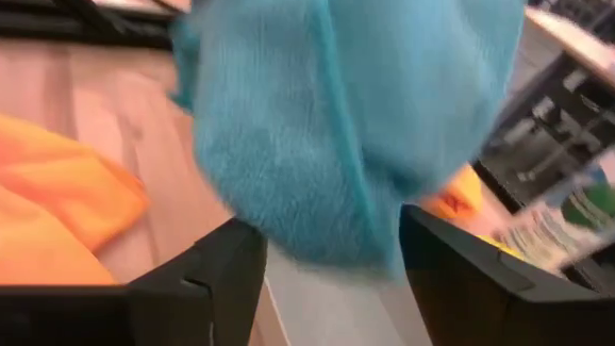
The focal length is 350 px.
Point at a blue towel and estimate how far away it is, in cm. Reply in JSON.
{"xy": [343, 58], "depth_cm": 8.7}
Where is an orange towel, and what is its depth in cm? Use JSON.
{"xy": [52, 198], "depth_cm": 26.3}
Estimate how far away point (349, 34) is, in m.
0.086
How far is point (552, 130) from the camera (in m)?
2.229
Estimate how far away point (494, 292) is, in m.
0.062
